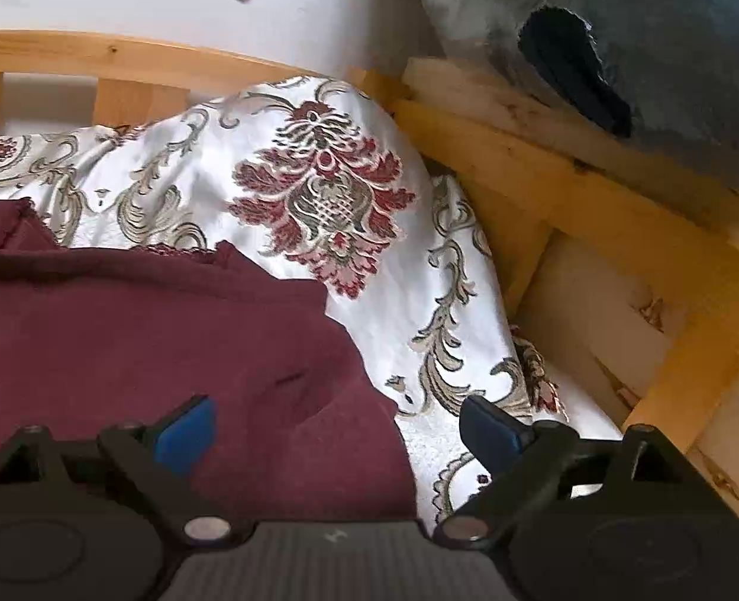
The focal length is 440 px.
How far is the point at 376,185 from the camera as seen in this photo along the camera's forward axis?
37.1 cm

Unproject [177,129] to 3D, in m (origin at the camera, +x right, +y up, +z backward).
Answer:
(-0.186, 0.169, -0.378)

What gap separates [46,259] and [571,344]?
355 mm

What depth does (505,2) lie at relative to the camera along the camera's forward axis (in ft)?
0.859

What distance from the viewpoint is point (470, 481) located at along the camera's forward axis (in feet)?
0.630

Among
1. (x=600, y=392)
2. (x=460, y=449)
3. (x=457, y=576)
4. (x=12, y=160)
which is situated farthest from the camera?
(x=12, y=160)

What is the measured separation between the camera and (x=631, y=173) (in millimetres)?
253

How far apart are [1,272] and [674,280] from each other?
0.389 meters

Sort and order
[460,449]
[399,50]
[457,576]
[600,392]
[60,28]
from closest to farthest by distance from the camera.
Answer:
[457,576] → [460,449] → [600,392] → [60,28] → [399,50]

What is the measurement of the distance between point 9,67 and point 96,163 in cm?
22.5

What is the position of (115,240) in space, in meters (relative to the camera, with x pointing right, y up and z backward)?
(-0.189, 0.045, -0.287)

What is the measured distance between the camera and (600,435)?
9.33 inches

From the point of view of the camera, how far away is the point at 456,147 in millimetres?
414

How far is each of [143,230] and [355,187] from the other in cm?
17.6

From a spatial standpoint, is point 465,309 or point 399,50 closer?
point 465,309

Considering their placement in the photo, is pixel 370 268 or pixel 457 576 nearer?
pixel 457 576

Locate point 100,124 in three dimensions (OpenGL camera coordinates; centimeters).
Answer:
(-32.1, 21.4, -42.7)

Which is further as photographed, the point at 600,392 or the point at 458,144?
the point at 458,144

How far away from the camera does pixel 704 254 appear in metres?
0.201

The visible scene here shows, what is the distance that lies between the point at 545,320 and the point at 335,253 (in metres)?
0.176

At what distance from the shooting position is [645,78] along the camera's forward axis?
17.3 cm

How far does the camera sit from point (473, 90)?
0.433m

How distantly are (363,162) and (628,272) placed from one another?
9.26 inches
